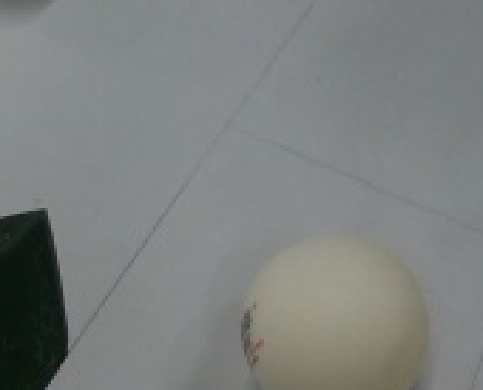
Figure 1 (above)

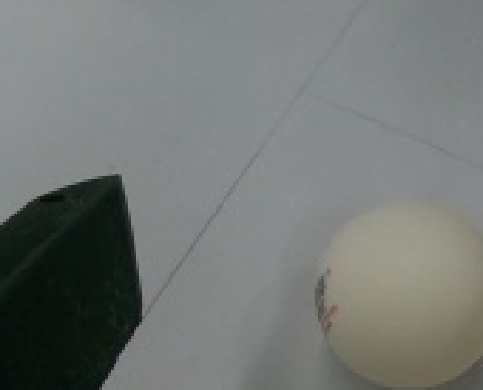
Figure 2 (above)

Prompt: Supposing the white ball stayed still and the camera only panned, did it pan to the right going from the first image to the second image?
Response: no

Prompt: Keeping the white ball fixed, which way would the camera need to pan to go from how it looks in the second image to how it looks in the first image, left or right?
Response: right

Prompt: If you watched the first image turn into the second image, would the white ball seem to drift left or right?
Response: right

